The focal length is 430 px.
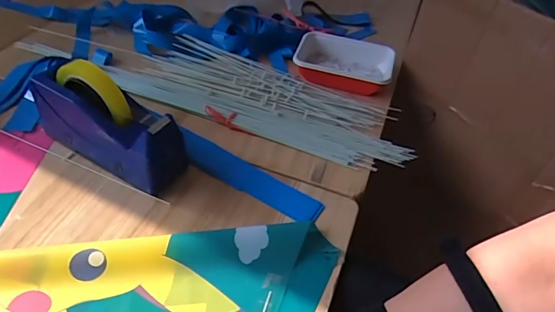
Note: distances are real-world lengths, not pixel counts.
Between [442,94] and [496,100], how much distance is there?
90 millimetres

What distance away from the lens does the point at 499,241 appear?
0.311 meters

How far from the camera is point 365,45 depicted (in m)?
0.783

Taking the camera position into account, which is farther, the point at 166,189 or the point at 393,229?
the point at 393,229

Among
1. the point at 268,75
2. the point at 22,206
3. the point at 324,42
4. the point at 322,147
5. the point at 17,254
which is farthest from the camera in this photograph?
the point at 324,42

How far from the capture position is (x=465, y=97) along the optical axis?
0.689 meters

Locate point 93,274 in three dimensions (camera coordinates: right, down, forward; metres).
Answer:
(-0.198, 0.127, 0.458)

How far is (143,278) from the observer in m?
0.461

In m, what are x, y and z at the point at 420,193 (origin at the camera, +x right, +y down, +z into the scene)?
(0.267, 0.071, 0.796)

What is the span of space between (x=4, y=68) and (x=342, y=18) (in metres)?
0.653

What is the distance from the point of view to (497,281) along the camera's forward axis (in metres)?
0.288

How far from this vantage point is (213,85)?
712 mm

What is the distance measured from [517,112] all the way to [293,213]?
396mm

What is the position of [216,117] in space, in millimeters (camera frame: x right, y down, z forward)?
(-93, -59, 651)

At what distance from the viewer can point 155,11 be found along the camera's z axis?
0.860 metres

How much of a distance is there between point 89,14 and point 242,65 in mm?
329

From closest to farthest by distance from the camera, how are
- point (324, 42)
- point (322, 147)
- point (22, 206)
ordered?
point (22, 206) < point (322, 147) < point (324, 42)

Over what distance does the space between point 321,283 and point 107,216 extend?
0.886 feet

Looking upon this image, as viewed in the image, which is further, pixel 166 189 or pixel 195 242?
pixel 166 189

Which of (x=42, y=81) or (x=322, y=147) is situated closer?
(x=42, y=81)

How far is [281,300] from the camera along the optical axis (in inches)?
18.32

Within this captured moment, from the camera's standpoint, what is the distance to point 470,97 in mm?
683

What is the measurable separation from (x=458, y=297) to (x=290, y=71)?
1.808 feet
